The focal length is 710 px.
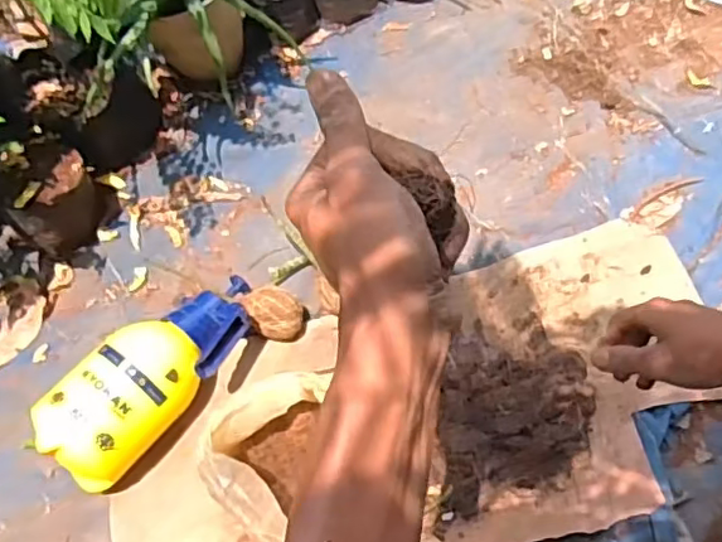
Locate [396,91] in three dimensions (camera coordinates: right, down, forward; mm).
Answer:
(57, -282, 1114)

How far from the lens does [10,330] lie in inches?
39.88

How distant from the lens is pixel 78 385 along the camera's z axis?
841mm

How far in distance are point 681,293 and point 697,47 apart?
46.6 cm

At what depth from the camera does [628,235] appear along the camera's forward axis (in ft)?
3.189

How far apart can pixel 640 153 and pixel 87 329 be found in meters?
0.842

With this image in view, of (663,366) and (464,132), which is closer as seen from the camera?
(663,366)

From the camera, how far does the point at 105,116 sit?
1.069m

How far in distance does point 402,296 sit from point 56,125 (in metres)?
0.889

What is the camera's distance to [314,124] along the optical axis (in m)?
1.117

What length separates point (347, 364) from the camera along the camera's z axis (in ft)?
0.961

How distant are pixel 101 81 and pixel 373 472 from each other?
0.900 m

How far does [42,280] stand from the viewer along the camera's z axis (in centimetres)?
104.2

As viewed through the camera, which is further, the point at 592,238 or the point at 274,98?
the point at 274,98

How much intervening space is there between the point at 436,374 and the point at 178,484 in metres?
0.687

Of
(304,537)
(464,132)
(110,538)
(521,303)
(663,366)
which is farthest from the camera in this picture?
(464,132)

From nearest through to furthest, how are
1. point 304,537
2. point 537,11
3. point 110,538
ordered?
point 304,537
point 110,538
point 537,11

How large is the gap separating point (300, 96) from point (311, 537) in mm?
950

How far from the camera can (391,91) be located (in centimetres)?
111.6

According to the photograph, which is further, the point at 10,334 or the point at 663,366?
the point at 10,334

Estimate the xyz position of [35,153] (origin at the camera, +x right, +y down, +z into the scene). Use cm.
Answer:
(-46.1, -16.7, 102.8)

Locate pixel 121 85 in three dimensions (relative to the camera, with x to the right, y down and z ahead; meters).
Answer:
(-0.355, -0.276, 1.074)

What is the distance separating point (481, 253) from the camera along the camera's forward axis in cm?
100.0
